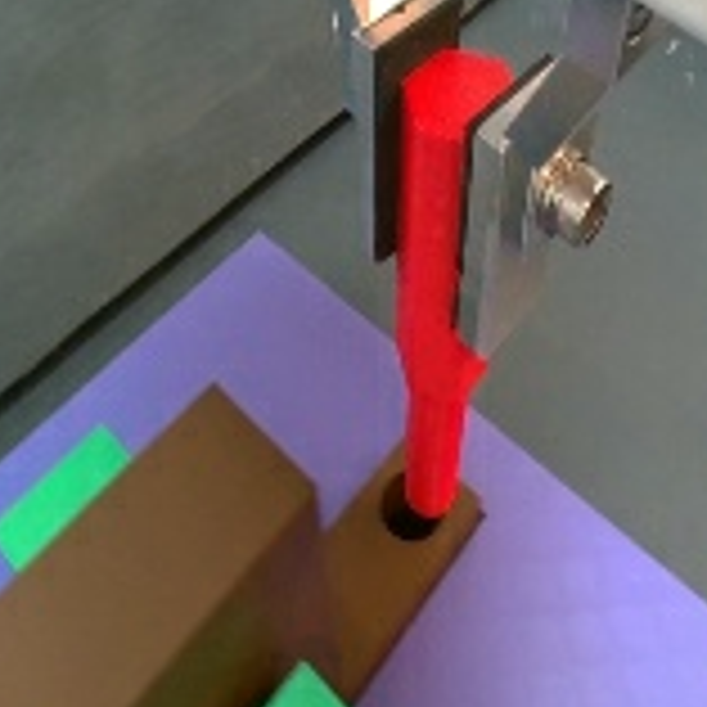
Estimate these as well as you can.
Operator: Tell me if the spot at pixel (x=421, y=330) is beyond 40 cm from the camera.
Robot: No
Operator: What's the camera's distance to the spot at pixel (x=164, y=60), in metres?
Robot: Approximately 0.367 m
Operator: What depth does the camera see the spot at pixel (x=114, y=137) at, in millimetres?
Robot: Approximately 353 mm
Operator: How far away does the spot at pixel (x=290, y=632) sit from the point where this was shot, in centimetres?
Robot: Approximately 14.3 cm
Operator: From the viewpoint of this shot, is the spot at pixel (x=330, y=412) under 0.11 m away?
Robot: No
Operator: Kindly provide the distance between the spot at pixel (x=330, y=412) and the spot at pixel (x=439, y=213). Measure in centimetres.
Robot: Approximately 11.3 cm
